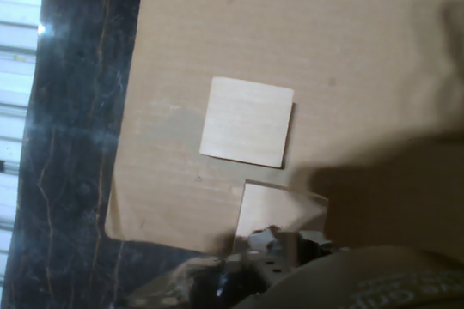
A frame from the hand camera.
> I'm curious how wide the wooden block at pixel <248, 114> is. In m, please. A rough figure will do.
0.05
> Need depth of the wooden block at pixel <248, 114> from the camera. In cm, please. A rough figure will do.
23
